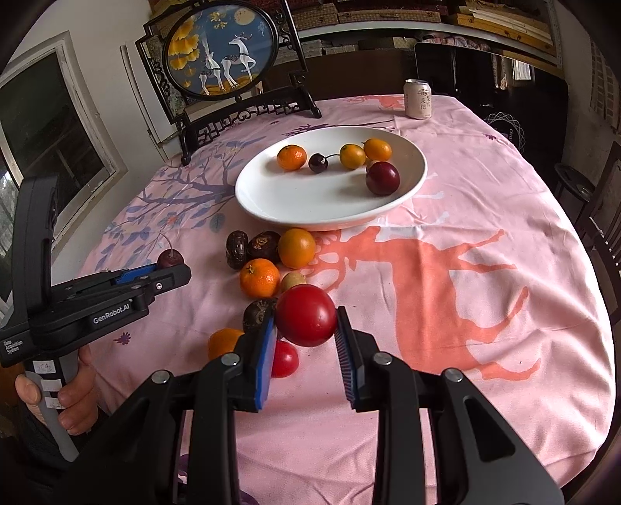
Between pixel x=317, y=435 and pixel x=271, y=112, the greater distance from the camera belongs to pixel x=271, y=112.
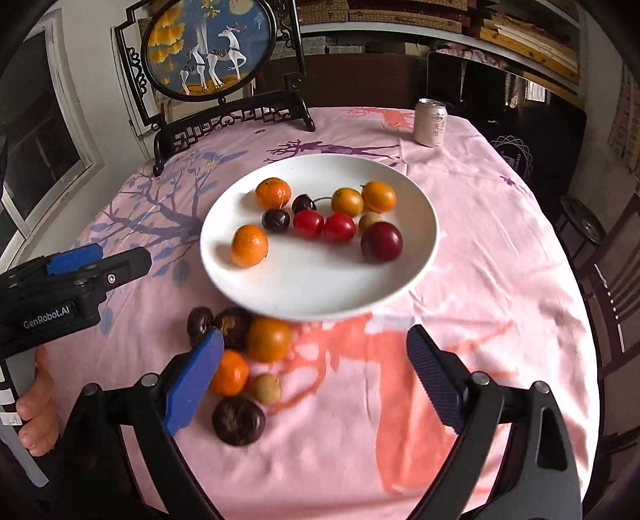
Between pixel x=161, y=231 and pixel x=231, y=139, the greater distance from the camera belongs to pixel x=231, y=139.
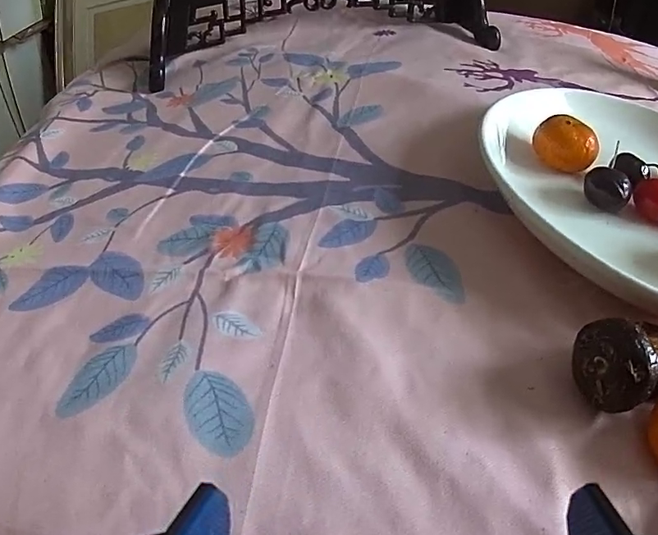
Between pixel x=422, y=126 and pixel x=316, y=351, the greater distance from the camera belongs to pixel x=422, y=126.
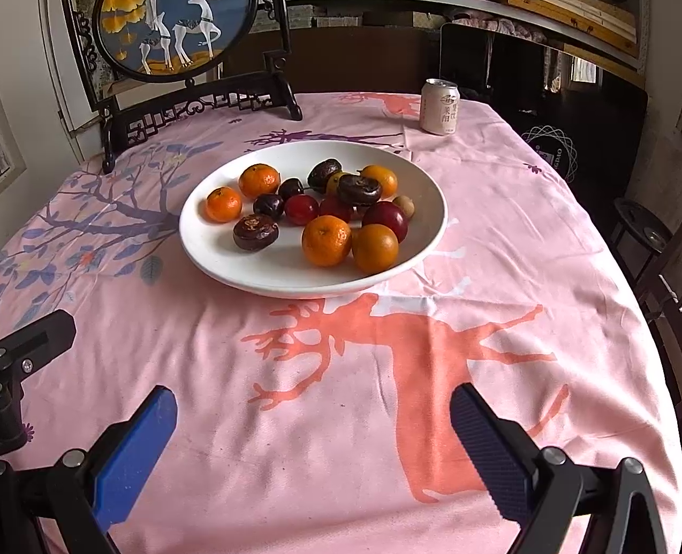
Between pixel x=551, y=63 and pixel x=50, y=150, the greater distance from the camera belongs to pixel x=551, y=63.
